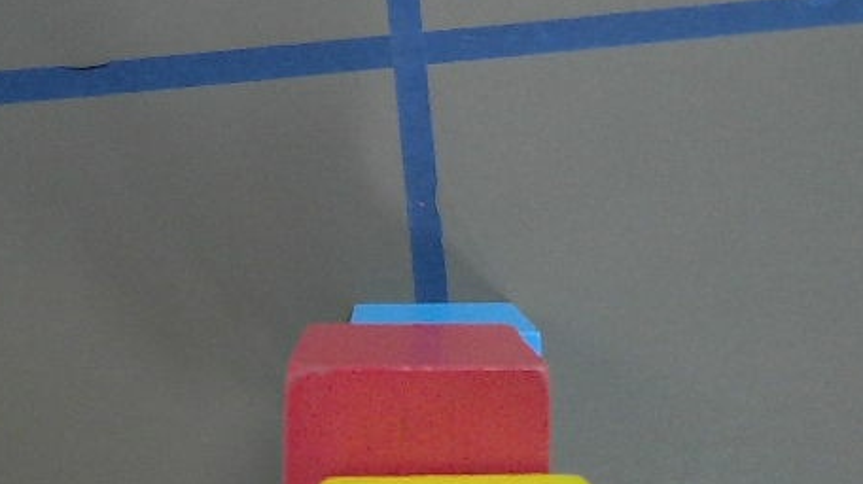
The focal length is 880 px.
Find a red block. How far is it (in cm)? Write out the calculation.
Location: (387, 399)
Edges: (286, 451), (549, 451)
Apparent span = 549 - 286 = 263 px
Physical span ≈ 5.0 cm
Distance from the camera = focal length × physical span / apparent span = 880 × 5.0 / 263 = 16.7 cm
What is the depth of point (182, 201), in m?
0.262
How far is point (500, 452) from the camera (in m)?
0.167
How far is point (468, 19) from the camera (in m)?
0.264
